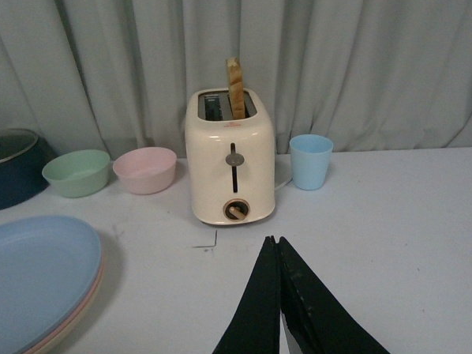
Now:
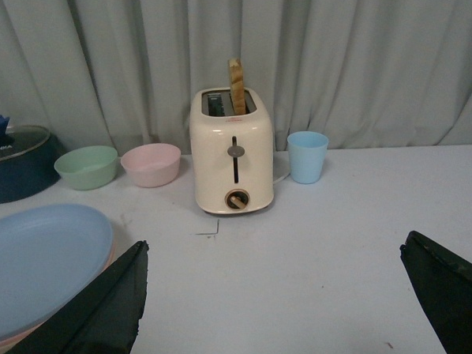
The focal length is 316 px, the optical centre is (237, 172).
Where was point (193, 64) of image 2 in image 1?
[189, 63]
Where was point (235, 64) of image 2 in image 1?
[234, 64]
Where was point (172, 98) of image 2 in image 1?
[167, 99]
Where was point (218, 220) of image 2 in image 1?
[216, 231]
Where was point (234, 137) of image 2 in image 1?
[232, 143]
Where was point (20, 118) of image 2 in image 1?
[7, 120]
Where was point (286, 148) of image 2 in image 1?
[287, 152]
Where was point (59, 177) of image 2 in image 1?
[48, 184]
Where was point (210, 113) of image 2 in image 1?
[207, 116]
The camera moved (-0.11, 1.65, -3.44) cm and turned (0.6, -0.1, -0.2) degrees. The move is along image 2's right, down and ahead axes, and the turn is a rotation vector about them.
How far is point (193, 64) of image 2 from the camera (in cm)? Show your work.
Same point in image 1: (189, 63)
Lens distortion: small
Corrected for the turn = (189, 63) rotated by (-0.6, 0.1, 0.2) degrees = (190, 67)
Parallax in x = 190 − 193 = -3 px, too small to triangulate
Depth ≈ 59.4 cm
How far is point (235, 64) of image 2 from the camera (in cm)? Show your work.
Same point in image 1: (234, 64)
Lens distortion: small
Corrected for the turn = (234, 64) rotated by (-0.6, 0.1, 0.2) degrees = (235, 68)
Parallax in y = 68 − 64 = 4 px, too small to triangulate
Depth ≈ 49.2 cm
